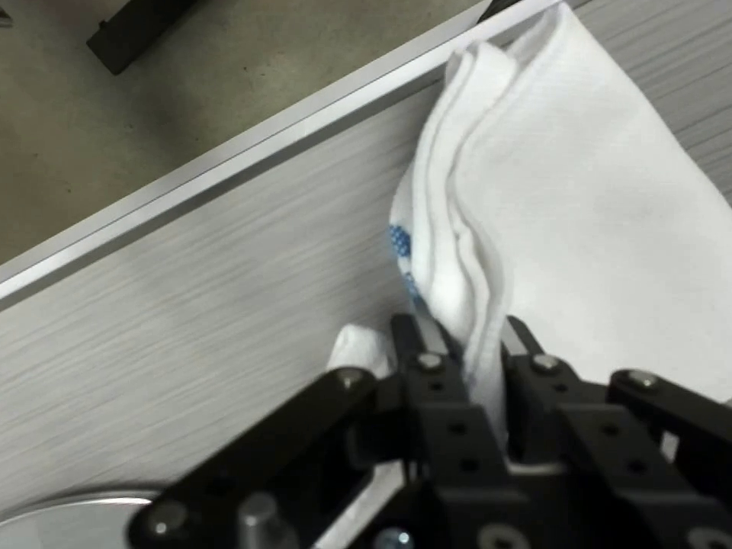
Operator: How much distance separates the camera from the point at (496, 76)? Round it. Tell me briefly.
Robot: The point at (496, 76) has a depth from the camera of 0.16 m.
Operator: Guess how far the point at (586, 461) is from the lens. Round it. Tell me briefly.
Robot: In camera coordinates, the point at (586, 461) has a depth of 0.10 m.
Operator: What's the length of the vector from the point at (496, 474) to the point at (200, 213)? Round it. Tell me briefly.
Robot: Between the point at (496, 474) and the point at (200, 213), the distance is 0.15 m.
